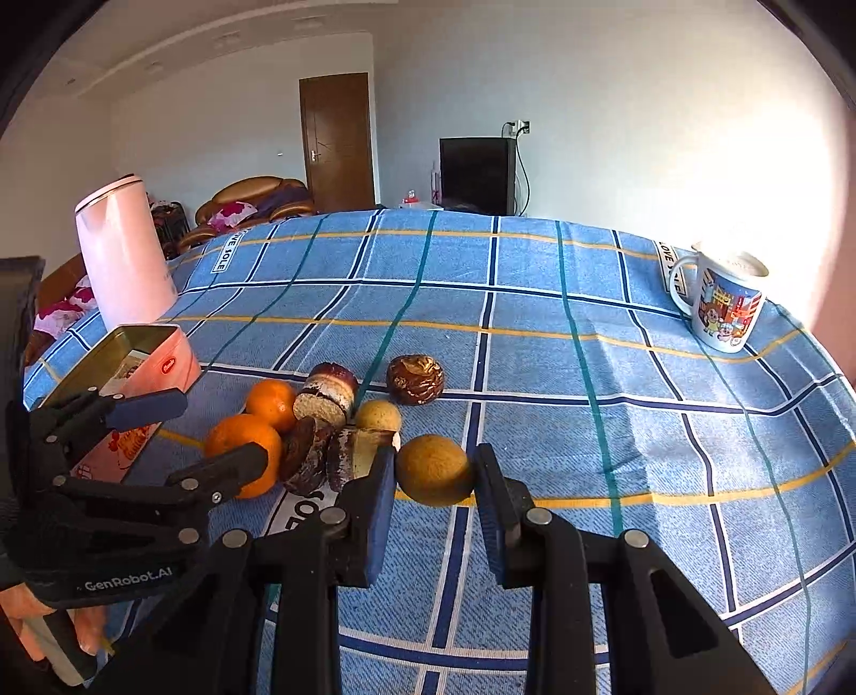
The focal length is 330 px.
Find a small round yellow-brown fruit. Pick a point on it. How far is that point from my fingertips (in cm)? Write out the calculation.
Where the fingertips would meet: pixel (434, 458), depth ~ 12.9 cm
Small round yellow-brown fruit: pixel (435, 469), depth ~ 10.7 cm
Ahead = object depth - fingertip depth = 10.7 - 12.9 = -2.2 cm
Right of the fingertips ~ 0.0 cm
Down from the fingertips ~ -0.2 cm
Distance = sqrt(ahead**2 + right**2 + down**2) = sqrt((-2.2)**2 + 0.0**2 + (-0.2)**2) = 2.2 cm
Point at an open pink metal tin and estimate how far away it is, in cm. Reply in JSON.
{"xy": [172, 356], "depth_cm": 20.6}
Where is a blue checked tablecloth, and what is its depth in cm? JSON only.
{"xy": [535, 375], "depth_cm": 22.9}
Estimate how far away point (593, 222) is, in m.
1.178
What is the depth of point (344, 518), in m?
0.073
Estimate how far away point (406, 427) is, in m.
0.197
